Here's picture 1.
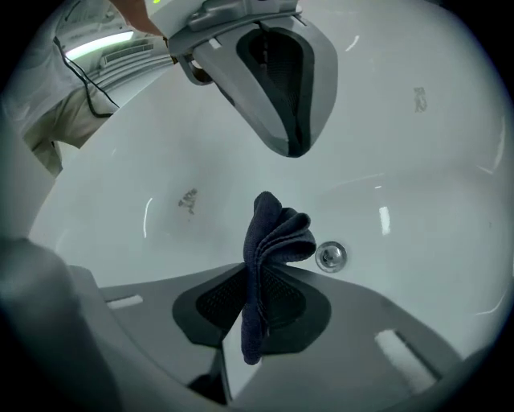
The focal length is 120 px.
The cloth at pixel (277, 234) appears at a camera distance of 104 millimeters.
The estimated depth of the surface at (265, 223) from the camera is 111 millimeters.
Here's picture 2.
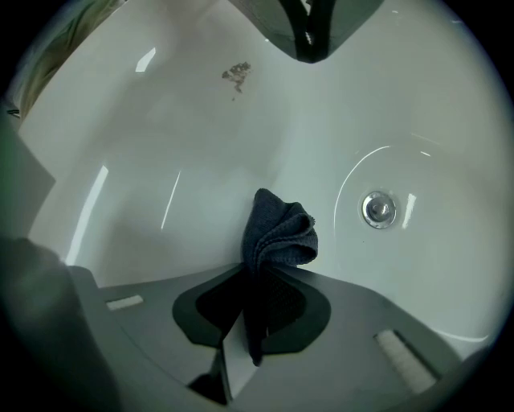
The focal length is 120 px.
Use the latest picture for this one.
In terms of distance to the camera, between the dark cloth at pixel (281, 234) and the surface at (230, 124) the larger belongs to the surface at (230, 124).
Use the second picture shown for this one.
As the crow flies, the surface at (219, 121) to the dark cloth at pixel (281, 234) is 137 millimeters.
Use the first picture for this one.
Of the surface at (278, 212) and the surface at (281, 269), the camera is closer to the surface at (281, 269).
